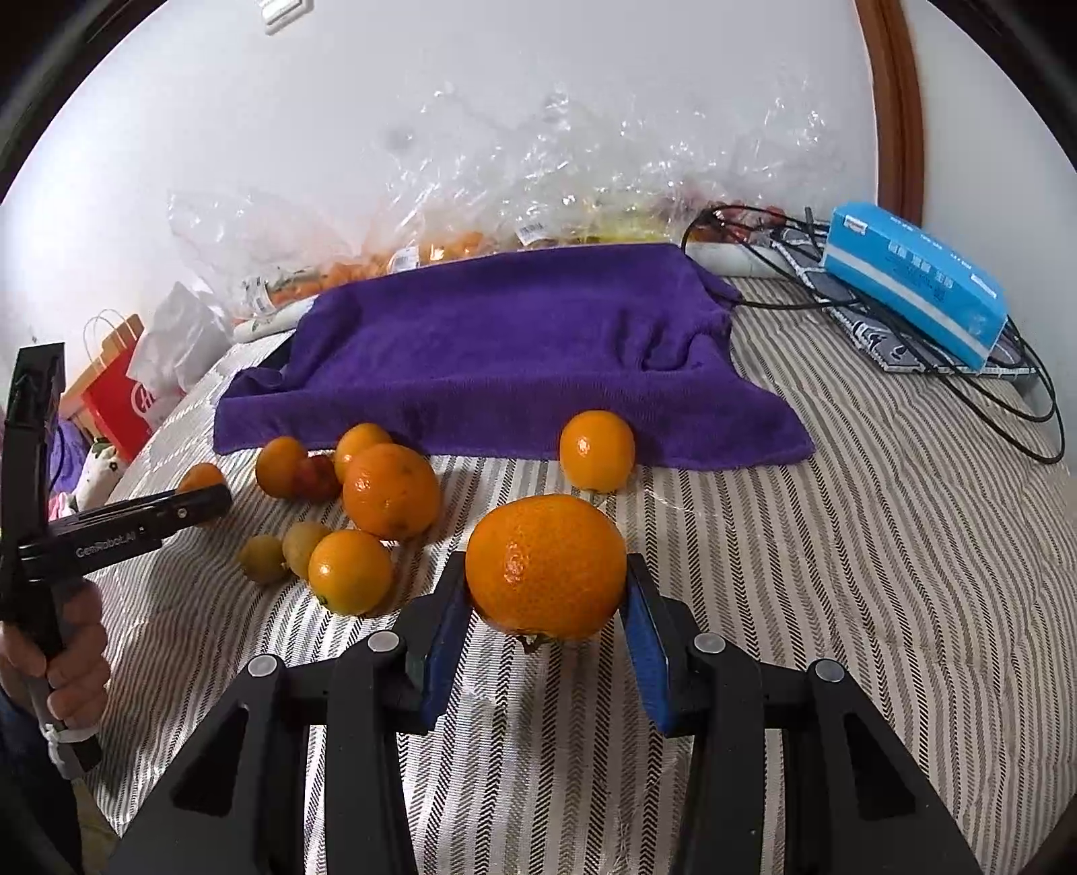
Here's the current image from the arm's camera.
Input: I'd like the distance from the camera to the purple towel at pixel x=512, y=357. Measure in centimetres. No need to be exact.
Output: Approximately 26 cm.
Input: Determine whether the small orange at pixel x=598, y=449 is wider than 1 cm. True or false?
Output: true
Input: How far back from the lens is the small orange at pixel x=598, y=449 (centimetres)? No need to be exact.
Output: Maybe 16 cm.
